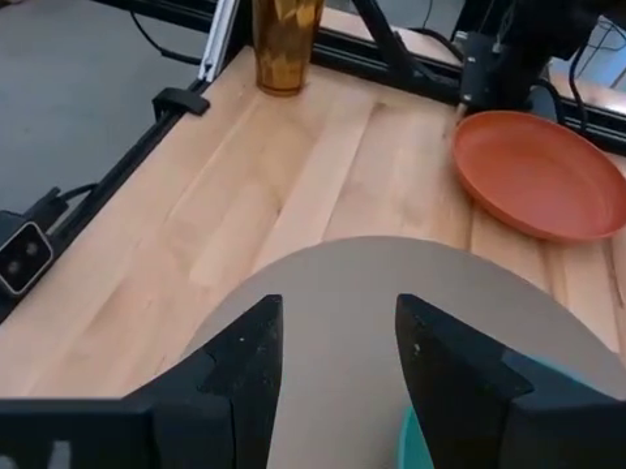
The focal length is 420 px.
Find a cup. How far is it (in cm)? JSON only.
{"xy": [286, 18], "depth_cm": 45.4}
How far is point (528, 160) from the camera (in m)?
0.48
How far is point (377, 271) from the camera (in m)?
0.37
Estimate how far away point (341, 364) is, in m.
0.31
